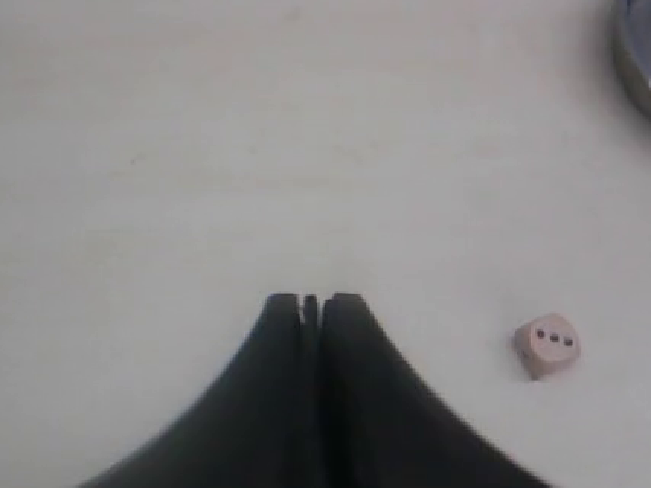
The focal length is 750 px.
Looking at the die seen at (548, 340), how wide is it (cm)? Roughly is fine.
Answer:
approximately 4 cm
